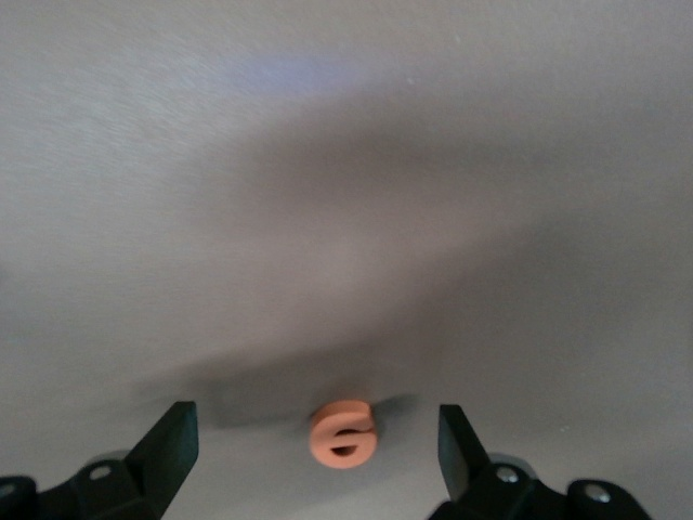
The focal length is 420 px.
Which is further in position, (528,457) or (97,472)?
(528,457)

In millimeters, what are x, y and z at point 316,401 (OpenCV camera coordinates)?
(-12, 54, 161)

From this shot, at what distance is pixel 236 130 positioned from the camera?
13.2cm

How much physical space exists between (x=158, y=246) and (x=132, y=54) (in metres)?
0.059

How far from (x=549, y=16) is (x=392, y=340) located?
0.385 ft

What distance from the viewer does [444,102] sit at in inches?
5.23

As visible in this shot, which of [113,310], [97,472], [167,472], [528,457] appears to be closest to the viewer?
[97,472]

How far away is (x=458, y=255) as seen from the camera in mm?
147

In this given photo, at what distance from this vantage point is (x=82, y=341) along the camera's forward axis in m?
0.148

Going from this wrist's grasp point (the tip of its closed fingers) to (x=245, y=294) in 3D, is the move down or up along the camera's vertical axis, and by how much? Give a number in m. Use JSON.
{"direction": "up", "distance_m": 0.048}

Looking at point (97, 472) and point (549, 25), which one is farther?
point (549, 25)

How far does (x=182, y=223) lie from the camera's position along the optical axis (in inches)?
5.46

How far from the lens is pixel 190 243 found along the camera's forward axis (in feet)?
0.461

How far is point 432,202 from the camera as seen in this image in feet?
0.465

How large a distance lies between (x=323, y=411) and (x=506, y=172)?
0.357 feet

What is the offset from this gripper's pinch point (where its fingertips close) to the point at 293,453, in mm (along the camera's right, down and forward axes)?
(-11, 17, 3)

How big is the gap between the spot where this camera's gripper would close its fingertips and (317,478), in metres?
0.030

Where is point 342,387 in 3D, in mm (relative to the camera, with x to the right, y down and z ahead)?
(-2, 48, 160)

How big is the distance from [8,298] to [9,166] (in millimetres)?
45

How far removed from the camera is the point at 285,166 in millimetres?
136

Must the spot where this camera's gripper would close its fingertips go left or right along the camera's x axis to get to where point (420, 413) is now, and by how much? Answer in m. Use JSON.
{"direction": "right", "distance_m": 0.039}

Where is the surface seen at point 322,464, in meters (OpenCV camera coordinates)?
(-0.011, 0.082, 0.169)

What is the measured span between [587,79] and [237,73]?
11.1cm

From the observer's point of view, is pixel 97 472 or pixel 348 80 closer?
pixel 97 472

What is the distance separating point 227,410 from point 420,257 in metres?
0.093

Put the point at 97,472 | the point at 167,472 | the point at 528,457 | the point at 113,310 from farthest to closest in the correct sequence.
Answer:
the point at 528,457
the point at 113,310
the point at 167,472
the point at 97,472

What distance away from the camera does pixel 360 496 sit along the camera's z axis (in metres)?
0.175
